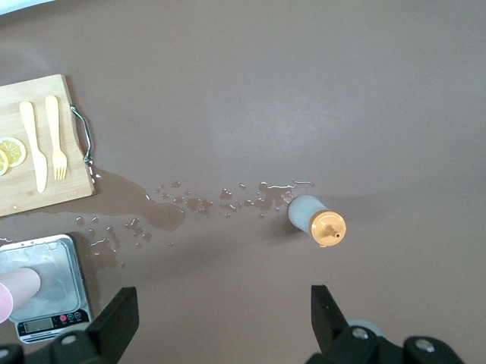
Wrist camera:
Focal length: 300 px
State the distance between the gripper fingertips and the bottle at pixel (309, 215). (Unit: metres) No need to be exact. approximately 0.34 m
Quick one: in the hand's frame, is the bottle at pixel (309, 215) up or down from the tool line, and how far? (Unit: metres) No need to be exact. 0.03 m down
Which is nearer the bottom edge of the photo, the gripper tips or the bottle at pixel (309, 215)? the gripper tips
